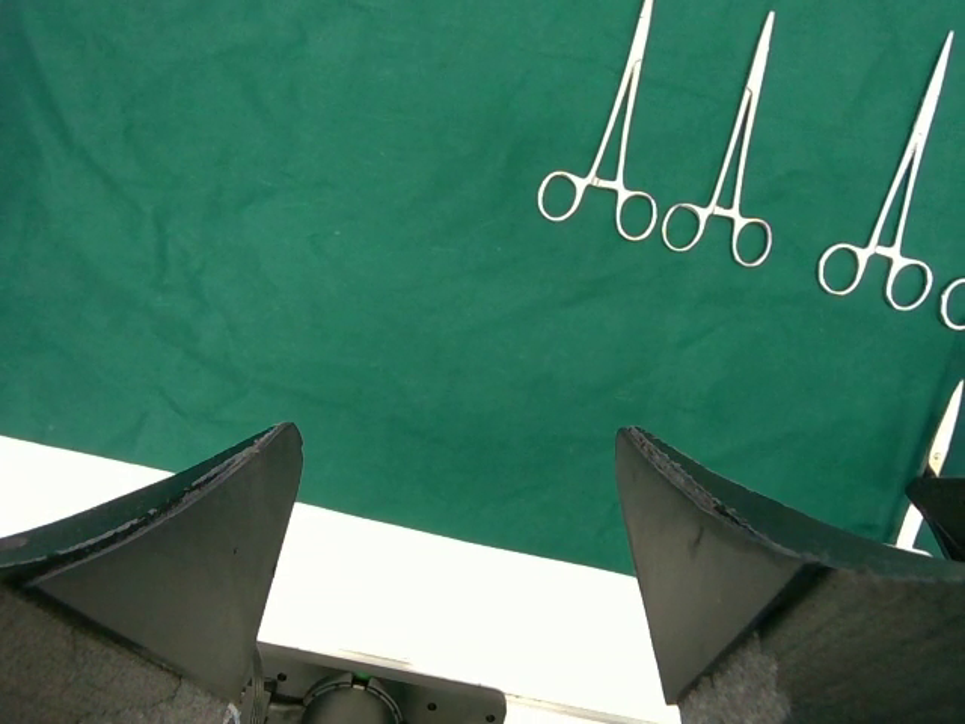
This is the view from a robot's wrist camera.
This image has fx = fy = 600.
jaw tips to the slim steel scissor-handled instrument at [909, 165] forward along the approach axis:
23.5 centimetres.
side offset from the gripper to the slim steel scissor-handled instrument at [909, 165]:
25.6 centimetres right.
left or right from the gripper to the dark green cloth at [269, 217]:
Left.
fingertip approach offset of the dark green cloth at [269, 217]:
19.9 centimetres.
